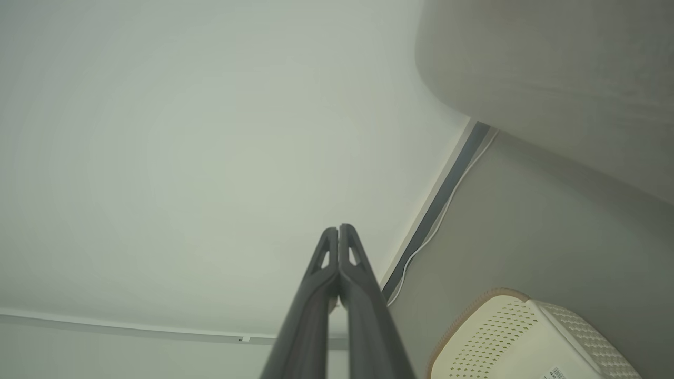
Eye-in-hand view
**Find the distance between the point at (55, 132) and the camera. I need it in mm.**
521

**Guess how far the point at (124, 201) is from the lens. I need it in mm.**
629

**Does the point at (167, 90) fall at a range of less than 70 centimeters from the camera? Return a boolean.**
True

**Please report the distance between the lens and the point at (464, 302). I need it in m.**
0.641

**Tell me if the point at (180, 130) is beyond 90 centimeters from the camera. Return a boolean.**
False

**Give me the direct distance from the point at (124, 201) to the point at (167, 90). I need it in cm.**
30.7

